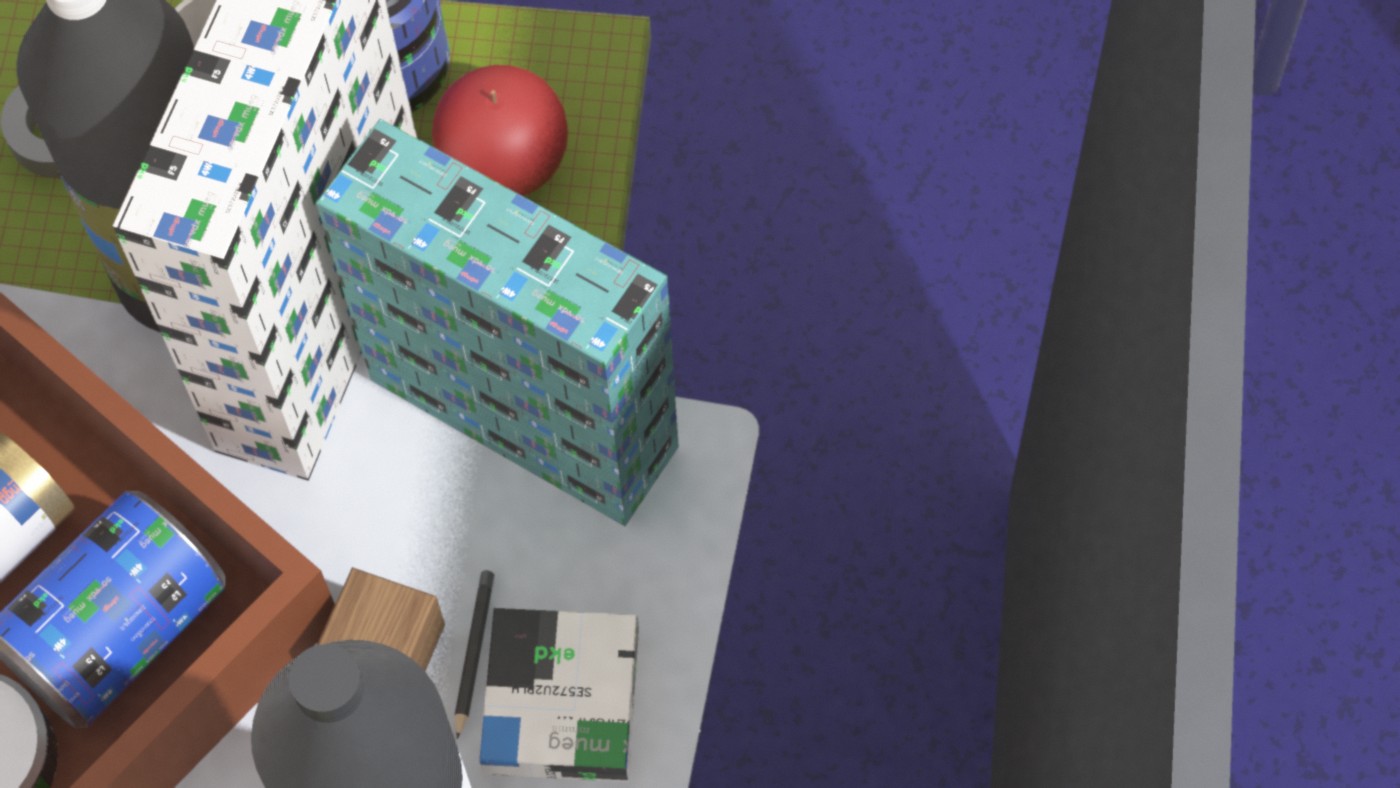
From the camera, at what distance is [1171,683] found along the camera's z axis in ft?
3.405

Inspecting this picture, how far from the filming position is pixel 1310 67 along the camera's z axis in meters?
2.516

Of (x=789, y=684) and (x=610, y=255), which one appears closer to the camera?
(x=610, y=255)

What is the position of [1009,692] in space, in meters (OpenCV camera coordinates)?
(0.225, 0.217, 2.100)

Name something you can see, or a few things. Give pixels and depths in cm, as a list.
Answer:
- bottle (354, 723): 124.4 cm
- can (107, 607): 149.3 cm

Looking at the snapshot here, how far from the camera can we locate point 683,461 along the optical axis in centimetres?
159.9

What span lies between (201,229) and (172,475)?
0.212 m

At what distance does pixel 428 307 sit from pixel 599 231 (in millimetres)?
219

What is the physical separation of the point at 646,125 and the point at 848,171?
180 millimetres

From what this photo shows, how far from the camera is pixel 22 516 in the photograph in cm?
153.7

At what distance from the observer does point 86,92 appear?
1.408 m

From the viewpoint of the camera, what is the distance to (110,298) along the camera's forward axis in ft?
5.409

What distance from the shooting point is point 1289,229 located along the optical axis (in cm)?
245.2

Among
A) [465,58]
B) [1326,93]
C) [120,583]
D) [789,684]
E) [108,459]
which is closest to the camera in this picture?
[120,583]

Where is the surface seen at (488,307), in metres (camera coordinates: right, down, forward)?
(-0.103, -0.042, 1.412)

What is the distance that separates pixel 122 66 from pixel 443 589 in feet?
1.128

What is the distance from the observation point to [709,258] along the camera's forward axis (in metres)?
2.453

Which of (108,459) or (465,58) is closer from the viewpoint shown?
(108,459)
